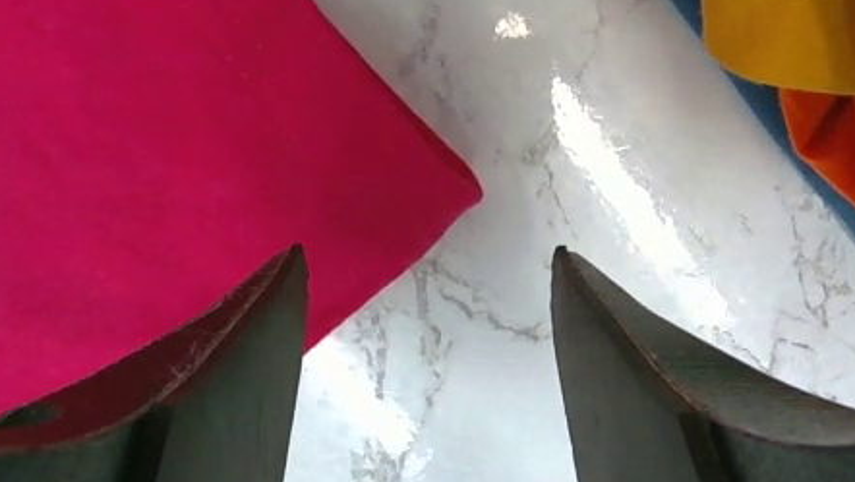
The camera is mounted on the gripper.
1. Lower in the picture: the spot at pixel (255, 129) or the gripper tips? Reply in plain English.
The gripper tips are lower in the picture.
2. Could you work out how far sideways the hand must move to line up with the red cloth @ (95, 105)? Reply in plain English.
The left/right gap between the gripper fingers and the red cloth @ (95, 105) measures 7.0 centimetres left.
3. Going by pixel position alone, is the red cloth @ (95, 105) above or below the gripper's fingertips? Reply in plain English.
In the picture, the red cloth @ (95, 105) is above the gripper's fingertips.
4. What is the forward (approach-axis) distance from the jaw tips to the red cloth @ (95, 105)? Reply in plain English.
The axial distance from the jaws to the red cloth @ (95, 105) is 3.2 centimetres.
